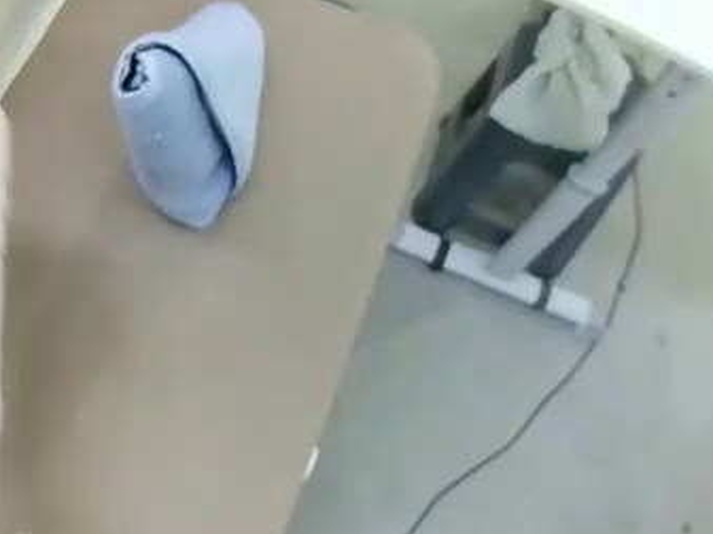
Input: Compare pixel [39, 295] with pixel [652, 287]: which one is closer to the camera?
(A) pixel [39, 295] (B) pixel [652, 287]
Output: A
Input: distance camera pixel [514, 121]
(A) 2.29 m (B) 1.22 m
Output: B
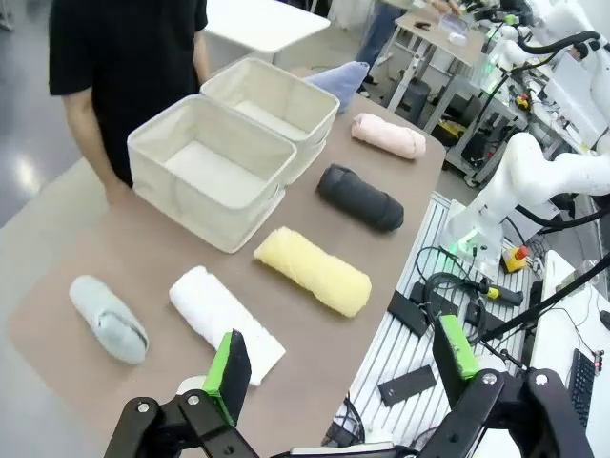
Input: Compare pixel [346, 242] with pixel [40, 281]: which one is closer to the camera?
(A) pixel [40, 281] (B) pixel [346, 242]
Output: A
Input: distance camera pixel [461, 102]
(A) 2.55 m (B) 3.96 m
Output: A
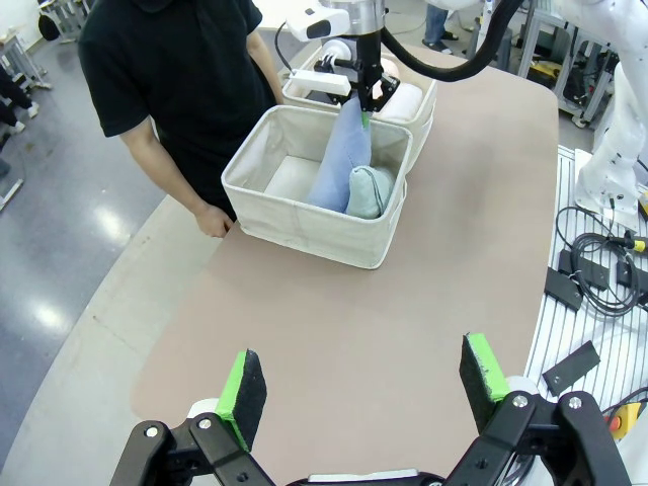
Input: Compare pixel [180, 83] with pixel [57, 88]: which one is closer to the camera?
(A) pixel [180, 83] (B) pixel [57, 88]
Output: A
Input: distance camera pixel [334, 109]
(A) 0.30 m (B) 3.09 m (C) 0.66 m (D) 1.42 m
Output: C
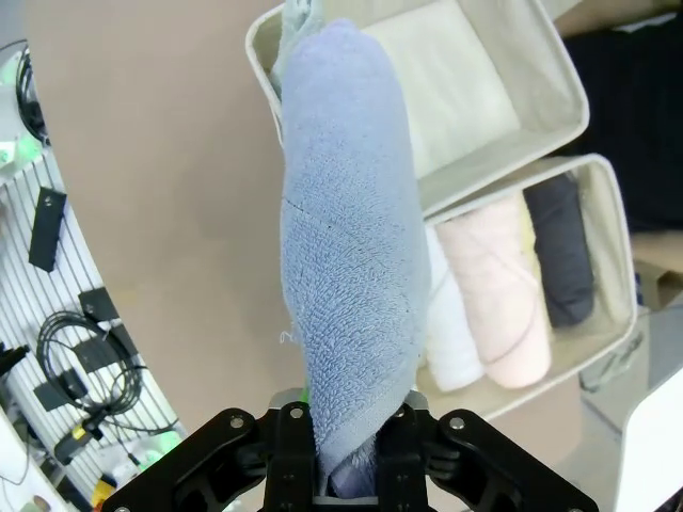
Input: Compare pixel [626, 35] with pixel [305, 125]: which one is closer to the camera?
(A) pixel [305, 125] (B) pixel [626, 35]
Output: A
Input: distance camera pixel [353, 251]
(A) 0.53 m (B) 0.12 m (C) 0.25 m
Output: B
